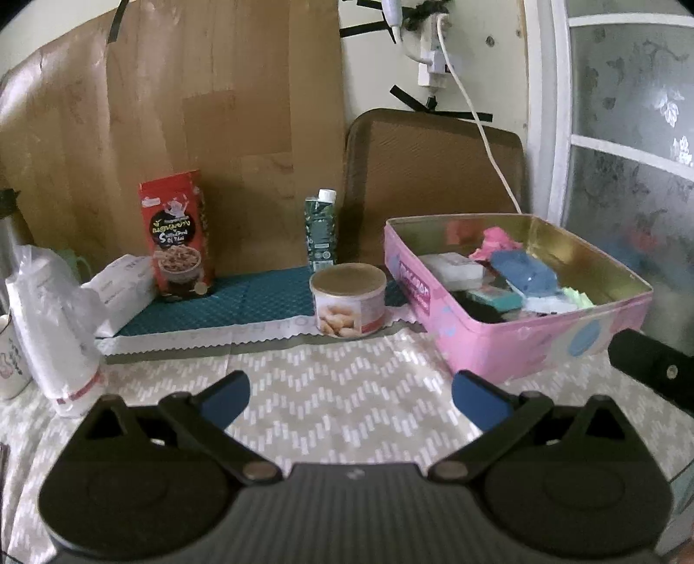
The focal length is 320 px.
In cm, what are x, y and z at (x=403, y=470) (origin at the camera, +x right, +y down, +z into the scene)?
(1.0, 3.5, 5.8)

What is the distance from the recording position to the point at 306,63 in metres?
0.406

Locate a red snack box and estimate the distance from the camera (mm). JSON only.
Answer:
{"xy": [176, 234], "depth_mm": 390}

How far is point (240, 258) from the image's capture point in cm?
53.3

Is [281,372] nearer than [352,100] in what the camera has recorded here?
Yes

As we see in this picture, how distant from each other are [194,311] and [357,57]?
0.471 meters

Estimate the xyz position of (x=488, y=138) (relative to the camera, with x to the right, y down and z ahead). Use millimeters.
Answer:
(244, -290, 502)

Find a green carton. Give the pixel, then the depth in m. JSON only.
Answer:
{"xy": [322, 230], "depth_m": 0.483}

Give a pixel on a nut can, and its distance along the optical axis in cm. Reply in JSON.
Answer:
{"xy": [349, 300], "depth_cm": 31.6}

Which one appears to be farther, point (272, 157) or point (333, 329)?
point (272, 157)

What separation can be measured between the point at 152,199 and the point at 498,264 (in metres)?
0.478

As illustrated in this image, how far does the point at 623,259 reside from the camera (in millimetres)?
434

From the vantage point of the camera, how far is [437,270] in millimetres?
367

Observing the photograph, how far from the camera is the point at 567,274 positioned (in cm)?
44.3

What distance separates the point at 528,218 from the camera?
0.514 m

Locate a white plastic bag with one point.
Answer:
[52,321]

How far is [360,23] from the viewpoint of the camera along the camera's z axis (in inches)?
15.52

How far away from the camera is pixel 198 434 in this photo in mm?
68

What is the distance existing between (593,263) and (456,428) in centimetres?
35.8

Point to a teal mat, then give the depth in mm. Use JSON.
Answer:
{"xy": [243, 300], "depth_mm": 420}

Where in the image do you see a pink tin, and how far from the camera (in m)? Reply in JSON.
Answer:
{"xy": [538, 343], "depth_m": 0.249}

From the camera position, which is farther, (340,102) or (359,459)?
(340,102)

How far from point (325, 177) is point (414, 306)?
0.907 feet
